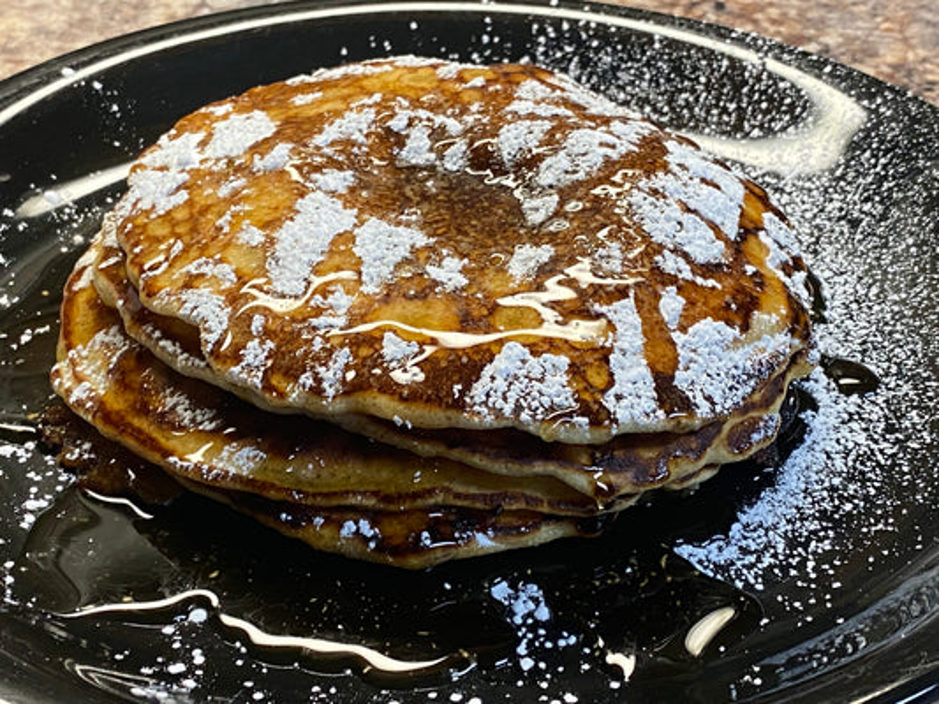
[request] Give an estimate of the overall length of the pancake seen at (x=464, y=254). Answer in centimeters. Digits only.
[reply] 12.5
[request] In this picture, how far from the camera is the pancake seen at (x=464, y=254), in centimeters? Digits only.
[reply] 28.8
